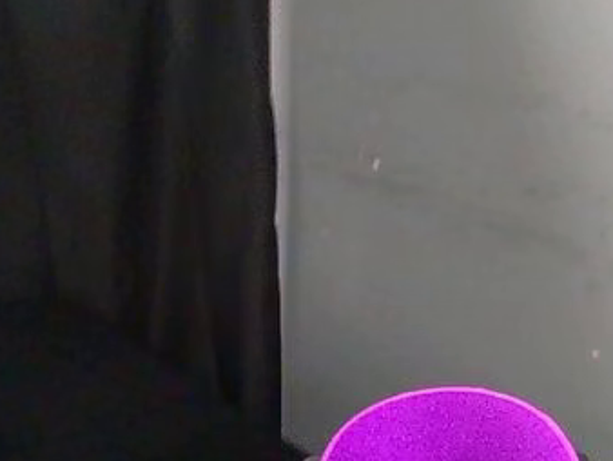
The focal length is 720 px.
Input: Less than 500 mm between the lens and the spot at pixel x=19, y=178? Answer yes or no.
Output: no
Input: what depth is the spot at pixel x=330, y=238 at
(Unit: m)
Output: approximately 0.946 m
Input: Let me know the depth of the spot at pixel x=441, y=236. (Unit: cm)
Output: approximately 81.4 cm
